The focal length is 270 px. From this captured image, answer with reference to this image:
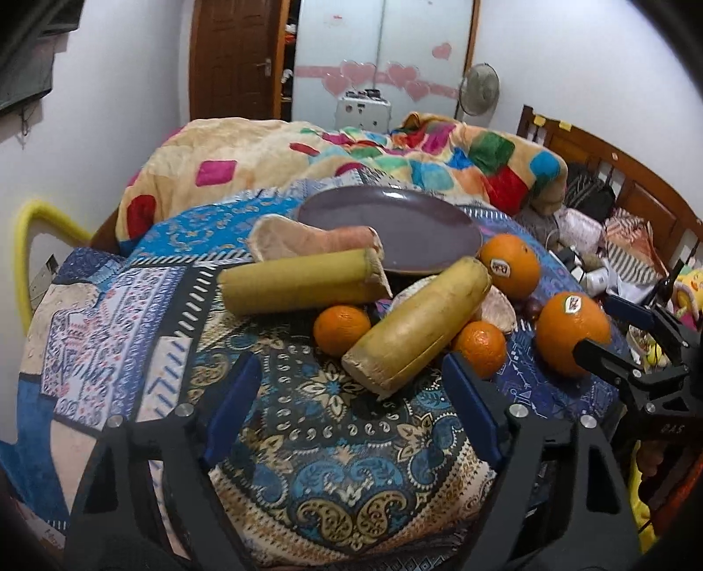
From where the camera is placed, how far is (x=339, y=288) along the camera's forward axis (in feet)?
0.49

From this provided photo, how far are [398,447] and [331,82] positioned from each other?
7.095 ft

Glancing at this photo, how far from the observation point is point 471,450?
0.360ft

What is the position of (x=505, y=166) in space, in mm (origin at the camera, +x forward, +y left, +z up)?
(614, -426, 326)

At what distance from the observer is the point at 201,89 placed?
1.75 meters

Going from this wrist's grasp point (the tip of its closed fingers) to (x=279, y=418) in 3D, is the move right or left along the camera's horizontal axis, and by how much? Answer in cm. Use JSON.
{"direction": "left", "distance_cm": 3.8}

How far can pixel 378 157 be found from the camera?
64.6 cm

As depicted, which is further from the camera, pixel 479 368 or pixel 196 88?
pixel 196 88

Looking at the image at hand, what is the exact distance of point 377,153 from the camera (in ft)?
2.21

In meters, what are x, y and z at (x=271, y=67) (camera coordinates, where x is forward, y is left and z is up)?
(1.780, 0.737, 1.948)

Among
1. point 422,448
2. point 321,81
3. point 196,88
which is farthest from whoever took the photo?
point 196,88

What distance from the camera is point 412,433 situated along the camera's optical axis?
0.395 feet

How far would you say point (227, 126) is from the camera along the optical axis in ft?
2.05

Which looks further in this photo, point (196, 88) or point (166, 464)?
point (196, 88)

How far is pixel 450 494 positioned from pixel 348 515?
0.05 metres

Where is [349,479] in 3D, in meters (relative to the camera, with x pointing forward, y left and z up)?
(0.099, 0.001, -0.089)

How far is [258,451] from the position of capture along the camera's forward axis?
0.11m

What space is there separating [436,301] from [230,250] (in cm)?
19.4

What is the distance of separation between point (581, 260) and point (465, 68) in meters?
2.03

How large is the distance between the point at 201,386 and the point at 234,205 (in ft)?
0.78

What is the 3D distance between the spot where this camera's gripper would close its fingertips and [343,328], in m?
0.02

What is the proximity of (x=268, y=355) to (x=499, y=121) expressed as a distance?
211.3 cm

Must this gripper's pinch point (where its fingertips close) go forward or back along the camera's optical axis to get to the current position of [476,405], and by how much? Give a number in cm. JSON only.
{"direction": "back", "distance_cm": 5.5}

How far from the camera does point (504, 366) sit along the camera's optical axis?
157 mm

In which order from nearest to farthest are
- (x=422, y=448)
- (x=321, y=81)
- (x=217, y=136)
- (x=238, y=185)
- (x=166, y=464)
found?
(x=166, y=464) < (x=422, y=448) < (x=238, y=185) < (x=217, y=136) < (x=321, y=81)

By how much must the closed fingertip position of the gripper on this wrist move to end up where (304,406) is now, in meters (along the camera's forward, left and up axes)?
(0.001, 0.025, -0.031)

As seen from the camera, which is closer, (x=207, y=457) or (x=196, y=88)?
(x=207, y=457)
